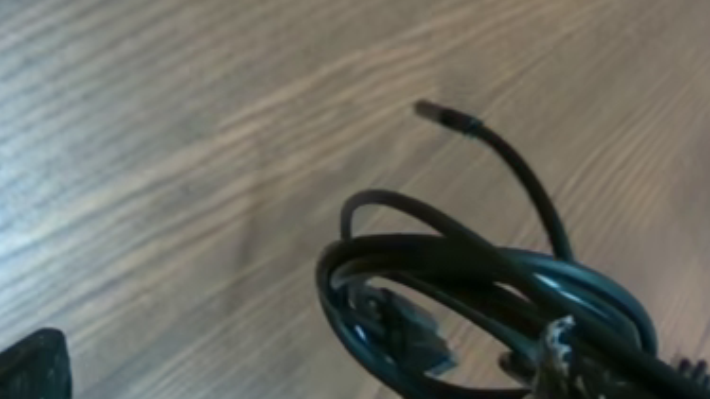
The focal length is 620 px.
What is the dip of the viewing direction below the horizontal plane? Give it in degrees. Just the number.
51
